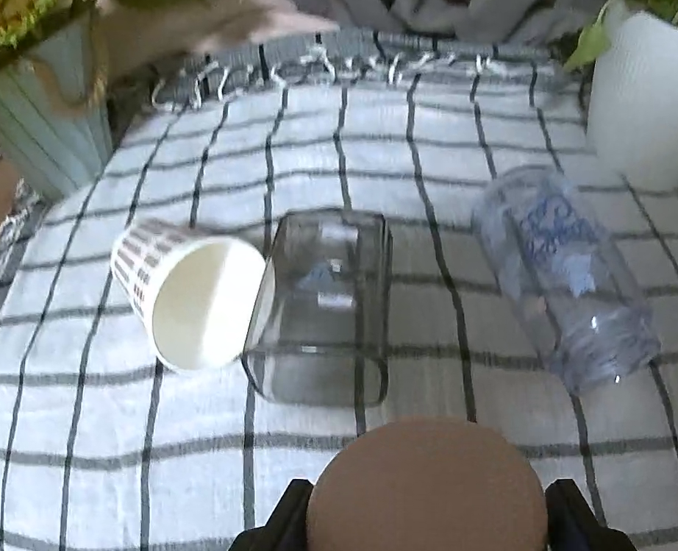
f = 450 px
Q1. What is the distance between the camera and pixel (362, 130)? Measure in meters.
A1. Approx. 0.364 m

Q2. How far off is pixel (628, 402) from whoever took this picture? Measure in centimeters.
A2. Approx. 20.1 cm

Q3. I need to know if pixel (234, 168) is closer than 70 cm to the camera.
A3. Yes

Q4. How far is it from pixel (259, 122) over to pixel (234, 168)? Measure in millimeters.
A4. Approx. 62 mm

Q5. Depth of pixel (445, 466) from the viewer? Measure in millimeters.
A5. Approx. 98 mm

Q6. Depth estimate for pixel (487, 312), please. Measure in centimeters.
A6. Approx. 24.9 cm

